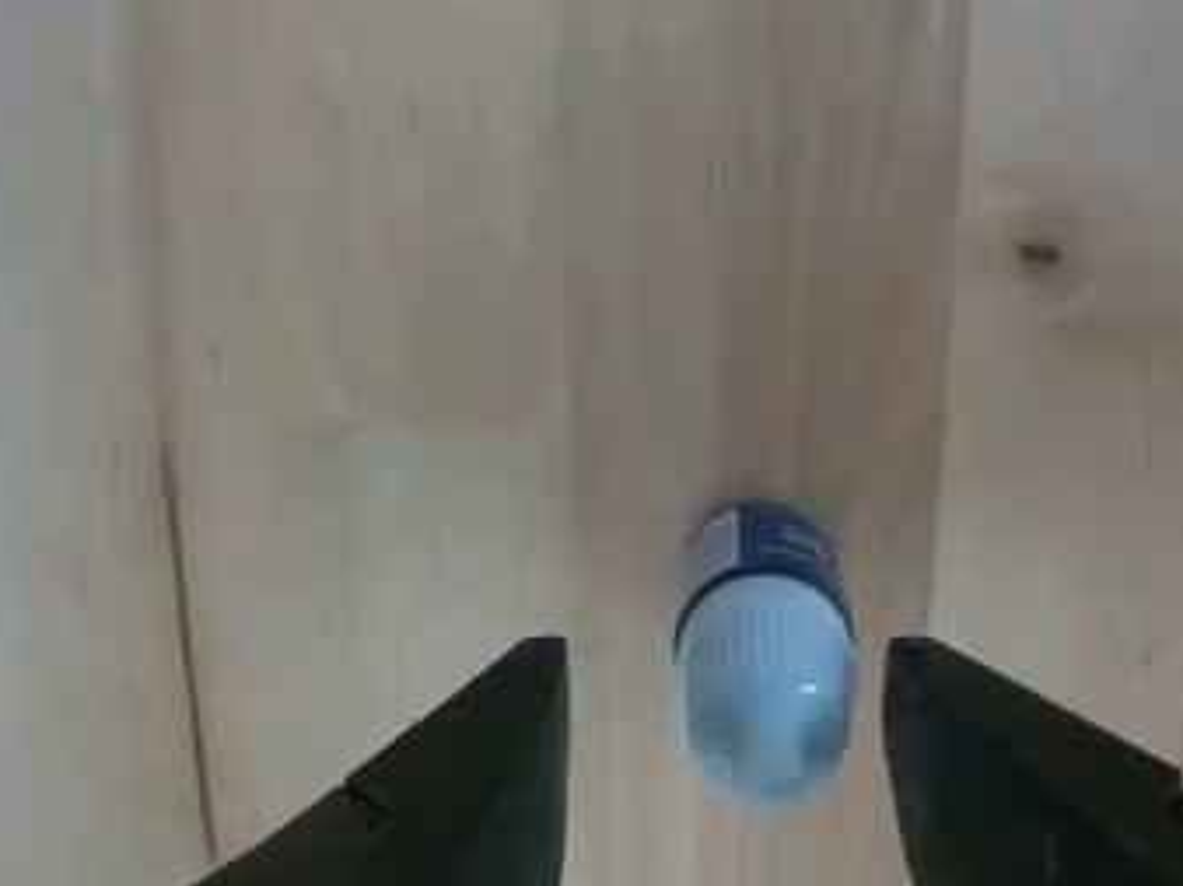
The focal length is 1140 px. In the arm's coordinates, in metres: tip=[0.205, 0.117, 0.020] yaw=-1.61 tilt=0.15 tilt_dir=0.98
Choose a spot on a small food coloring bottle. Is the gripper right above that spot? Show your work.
Small food coloring bottle: at (761, 660)
Going straight down, the gripper lands at: (751, 699)
Error right in the picture ≈ 0.001 m
Error up in the picture ≈ 0.005 m
Picture right, in the arm's axes = (cos(yaw), sin(yaw)) = (cos(-1.61), sin(-1.61)) = (-0.039, -0.999)
Picture up, in the arm's axes = (-sin(yaw), cos(yaw)) = (0.999, -0.039)
Move = error right × picture right + error up × picture up = 0.001 × (-0.039, -0.999) + 0.005 × (0.999, -0.039) = (0.005, -0.001) m
New position = tip + move = (0.205, 0.117) + (0.005, -0.001) = (0.210, 0.116) m
Length of the move = √(0.005² + (-0.001)²) = 0.005 m
Lined up (within 0.02 m)? 0.005 < 0.02, so yes
